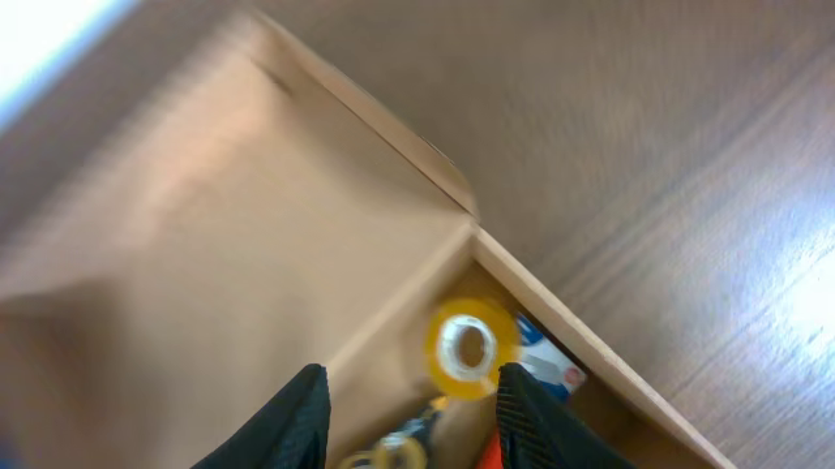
[request] Which of the image's two halves, right or left, should you print if you want the part of the box at (253, 242) in the print?
[reply] left
[request] In an upside-down mirrored copy of this picture, flipped only top to bottom, which half holds the part of the box at (253, 242): right or left?
[reply] left
